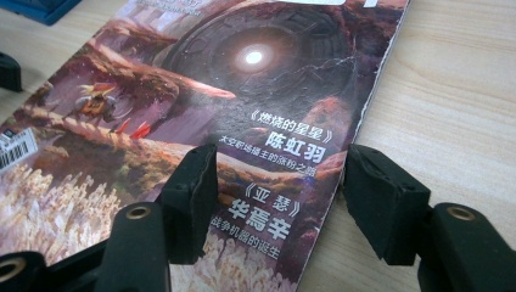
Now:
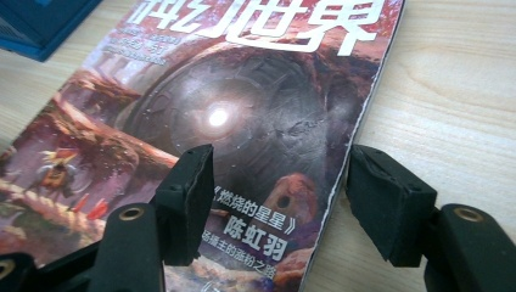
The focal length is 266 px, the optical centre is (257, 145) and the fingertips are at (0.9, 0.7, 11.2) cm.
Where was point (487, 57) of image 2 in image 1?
[466, 47]
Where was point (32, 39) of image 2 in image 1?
[41, 2]
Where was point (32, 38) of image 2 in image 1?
[41, 1]
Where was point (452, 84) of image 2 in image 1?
[433, 68]
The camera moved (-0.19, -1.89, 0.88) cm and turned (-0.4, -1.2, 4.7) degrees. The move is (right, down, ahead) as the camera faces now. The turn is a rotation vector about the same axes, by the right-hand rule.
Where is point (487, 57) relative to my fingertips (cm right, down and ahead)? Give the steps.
Match in image 1: (466, 47)
Lens distortion: small
With the camera's turn undone = (466, 47) rotated by (0.4, 1.2, -4.7) degrees = (467, 26)
Disparity in y = 26 - 57 = -31 px
Pixels from centre = 26 - 145 = -119 px
Depth = (focal length × move down - pixels from centre × move ahead) / disparity = (266 × (-1.89) - (-119) × 0.88) / (-31) = (-502.74 - (-104.72)) / (-31) = -398.02 / (-31) = 12.8 cm
Right of the camera = (x - centre x) × depth / focal length = (487 - 257) × 12.8 / 266 = 11.1 cm
Down from the camera = (y - centre y) × depth / focal length = (57 - 145) × 12.8 / 266 = -4.2 cm
Offset = (right, down, depth) - fingertips = (11.1, -4.2, 12.8) - (0.9, 0.7, 11.2) = (10.2, -4.9, 1.6) cm
Is that point where the fingertips would close? no
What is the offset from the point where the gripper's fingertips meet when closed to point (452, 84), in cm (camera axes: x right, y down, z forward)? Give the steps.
Match in image 1: (433, 68)
Lens distortion: small
With the camera's turn undone = (433, 68) rotated by (0.4, 1.2, -4.7) degrees = (434, 50)
Disparity in y = 50 - 84 = -34 px
Pixels from centre = 50 - 145 = -95 px
Depth = (focal length × move down - pixels from centre × move ahead) / disparity = (266 × (-1.89) - (-95) × 0.88) / (-34) = (-502.74 - (-83.6)) / (-34) = -419.14 / (-34) = 12.3 cm
Right of the camera = (x - centre x) × depth / focal length = (452 - 257) × 12.3 / 266 = 9.0 cm
Down from the camera = (y - centre y) × depth / focal length = (84 - 145) × 12.3 / 266 = -2.8 cm
Offset = (right, down, depth) - fingertips = (9.0, -2.8, 12.3) - (0.9, 0.7, 11.2) = (8.1, -3.5, 1.1) cm
Is that point where the fingertips would close? no
